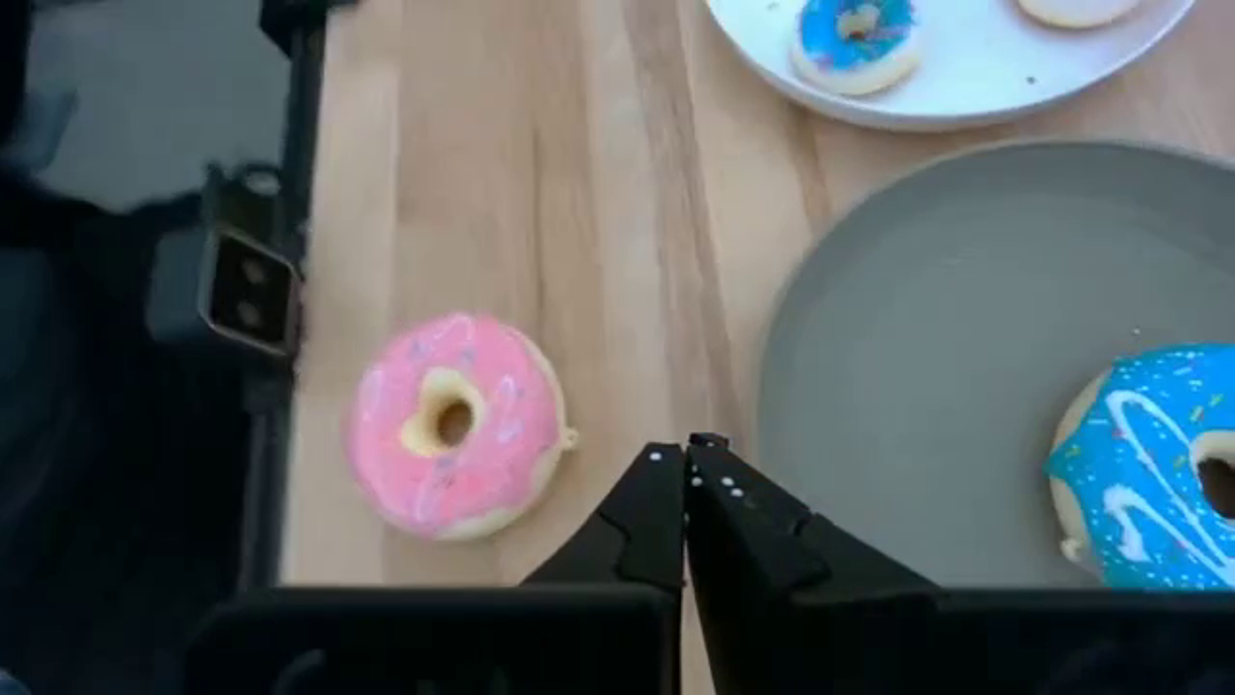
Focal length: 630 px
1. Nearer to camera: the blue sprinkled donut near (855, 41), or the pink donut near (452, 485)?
the pink donut
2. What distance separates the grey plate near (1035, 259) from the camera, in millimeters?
216mm
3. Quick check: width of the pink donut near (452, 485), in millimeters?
78mm
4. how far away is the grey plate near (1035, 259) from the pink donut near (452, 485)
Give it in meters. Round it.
0.21m
